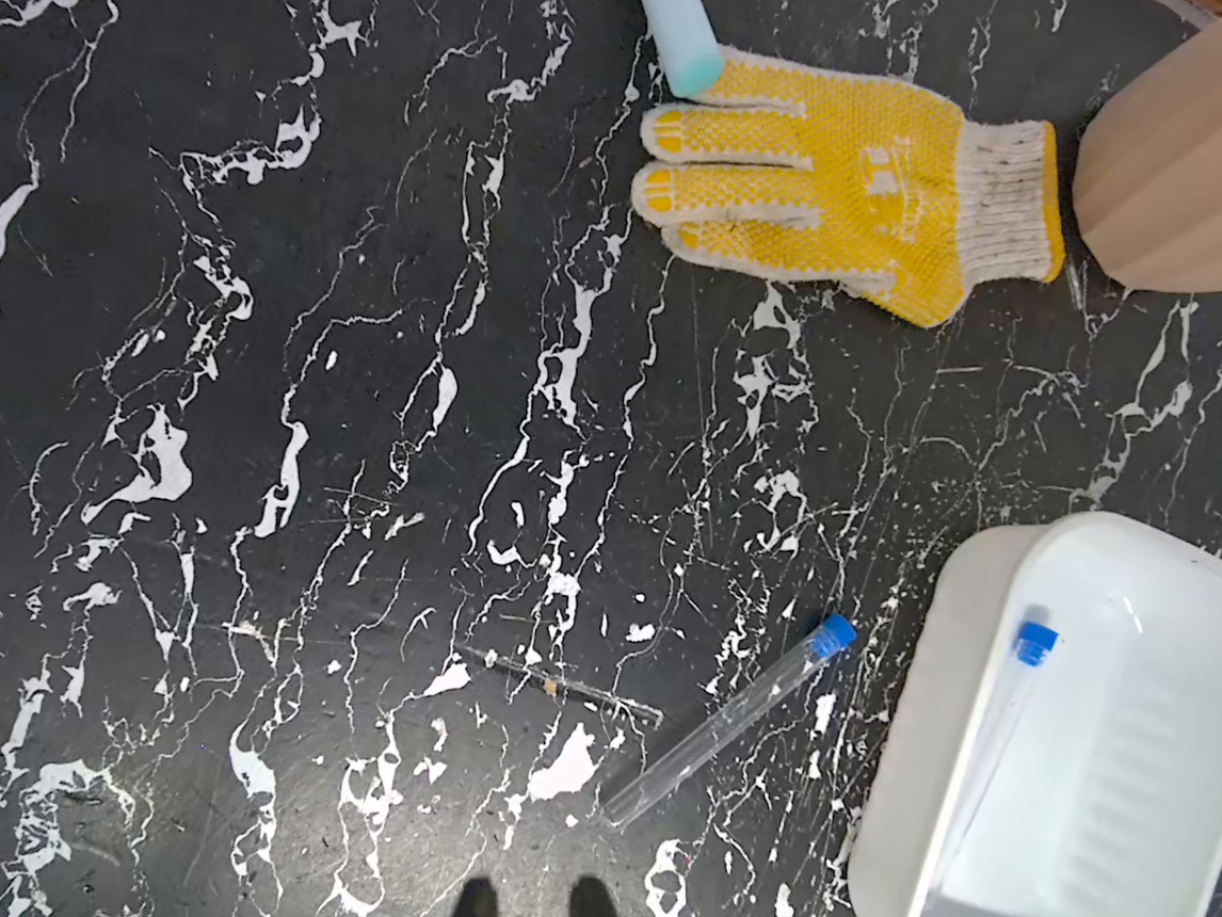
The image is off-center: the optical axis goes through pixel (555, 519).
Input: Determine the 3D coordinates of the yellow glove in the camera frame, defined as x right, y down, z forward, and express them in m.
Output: 0.144, -0.157, 0.353
